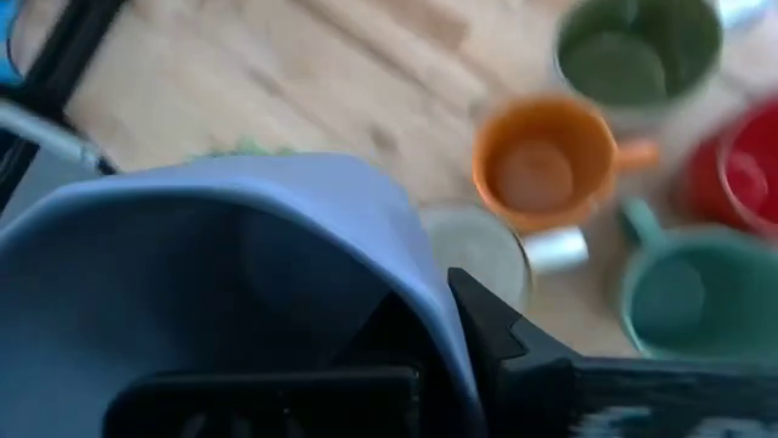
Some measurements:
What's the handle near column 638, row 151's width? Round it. Just about 1 inch.
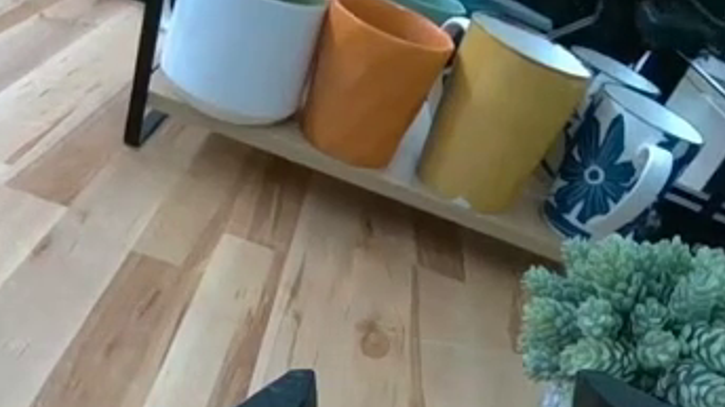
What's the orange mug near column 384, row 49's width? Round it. Just about 3 inches.
